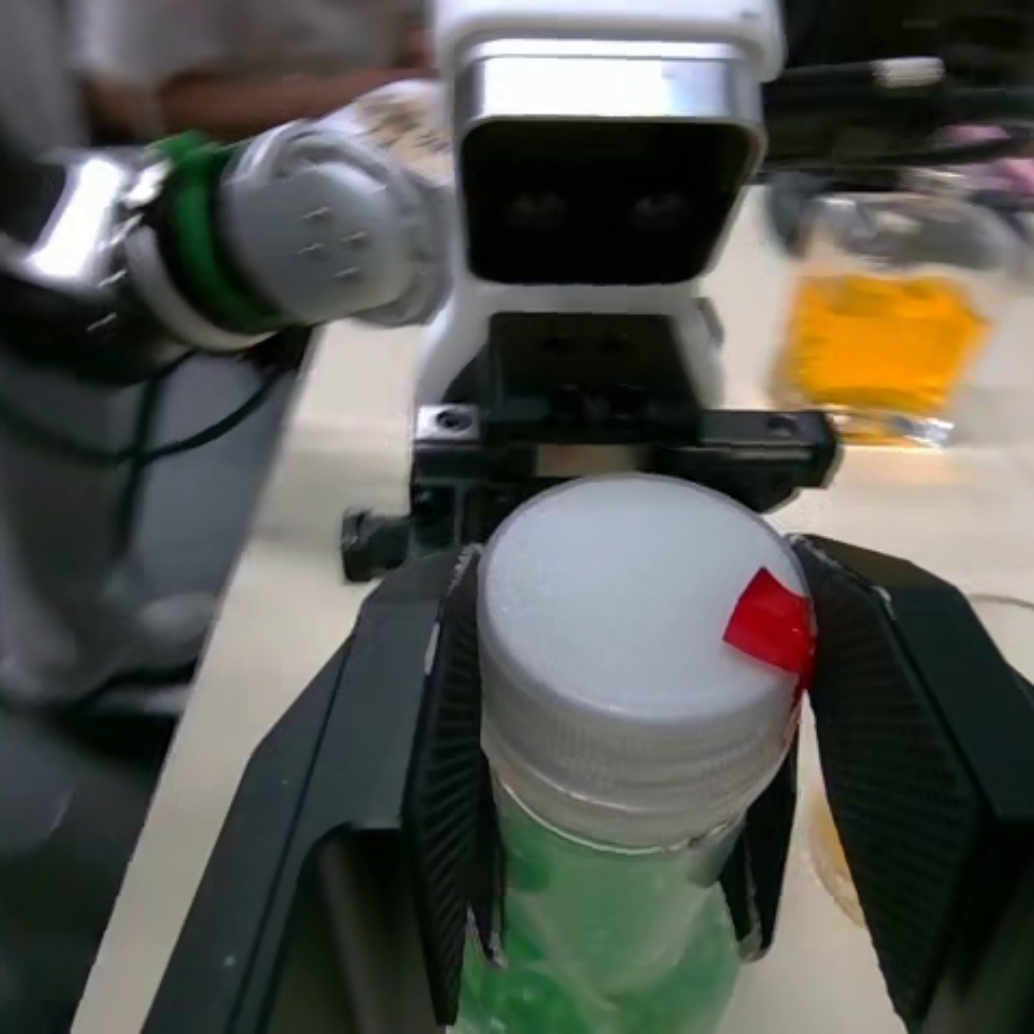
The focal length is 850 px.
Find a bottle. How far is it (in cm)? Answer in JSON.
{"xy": [910, 274], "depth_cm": 39.9}
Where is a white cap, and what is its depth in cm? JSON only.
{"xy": [632, 727], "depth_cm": 8.3}
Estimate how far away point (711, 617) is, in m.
0.091
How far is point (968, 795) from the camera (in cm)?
6.0
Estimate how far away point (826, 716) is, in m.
0.087
